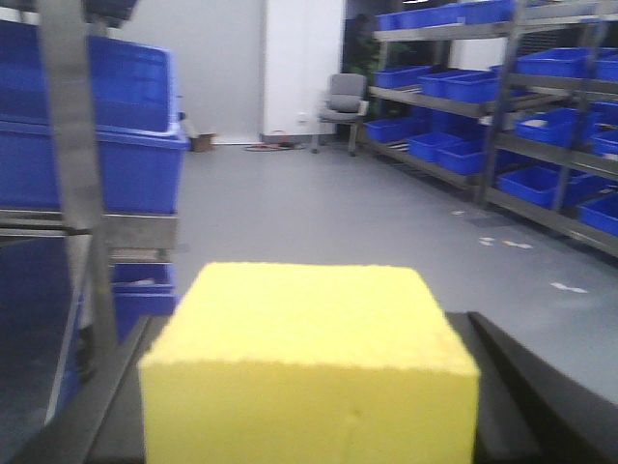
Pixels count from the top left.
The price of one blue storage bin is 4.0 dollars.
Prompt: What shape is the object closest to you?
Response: It is a rectangular block shape, like a box.

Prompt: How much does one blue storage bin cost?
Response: One blue storage bin costs 4.0 dollars.

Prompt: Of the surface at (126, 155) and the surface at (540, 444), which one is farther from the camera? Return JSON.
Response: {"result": "surface at (126, 155)"}

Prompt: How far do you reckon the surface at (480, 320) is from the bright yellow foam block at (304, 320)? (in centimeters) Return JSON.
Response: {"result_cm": 5.5}

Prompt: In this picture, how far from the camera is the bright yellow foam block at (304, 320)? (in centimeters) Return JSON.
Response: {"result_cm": 8.2}

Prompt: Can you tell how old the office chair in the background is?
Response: No, I can't tell the chair's age from the photo.

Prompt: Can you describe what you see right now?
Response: I see a bright yellow block close up between dark gripper parts, with a grey floor, shelves of blue bins on both sides, and a chair in the background.

